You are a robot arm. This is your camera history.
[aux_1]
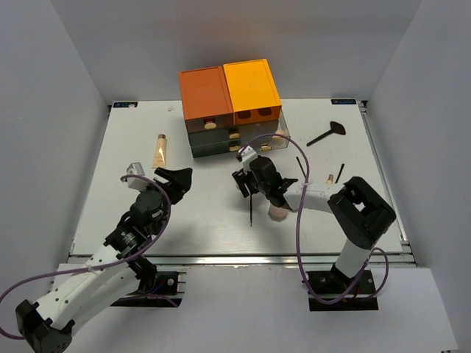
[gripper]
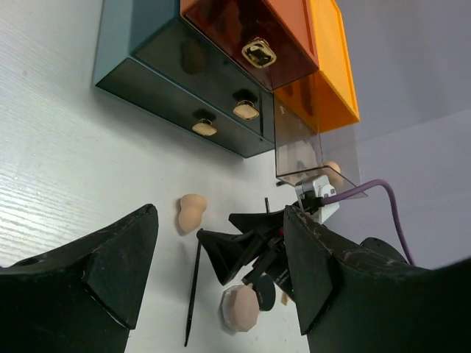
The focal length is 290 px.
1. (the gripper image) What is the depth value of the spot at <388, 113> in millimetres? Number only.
822
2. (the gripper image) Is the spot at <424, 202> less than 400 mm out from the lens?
nope
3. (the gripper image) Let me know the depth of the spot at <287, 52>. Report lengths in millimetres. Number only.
317
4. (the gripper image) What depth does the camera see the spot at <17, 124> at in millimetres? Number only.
286
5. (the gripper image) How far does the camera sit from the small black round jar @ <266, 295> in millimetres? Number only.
500
